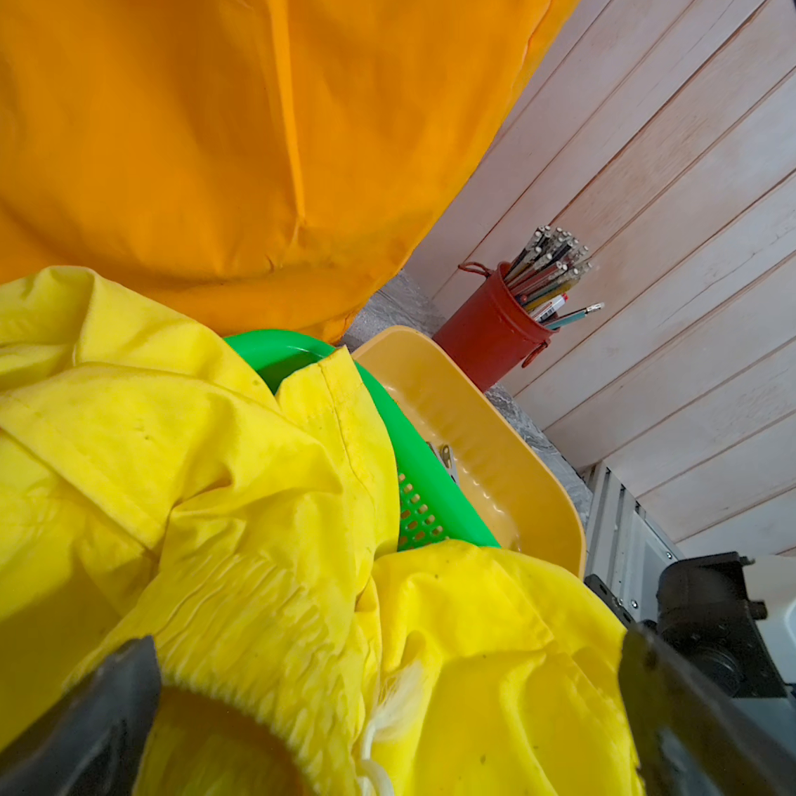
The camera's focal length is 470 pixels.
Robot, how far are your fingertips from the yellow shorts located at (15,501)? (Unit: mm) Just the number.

108

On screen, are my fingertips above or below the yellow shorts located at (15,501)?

below

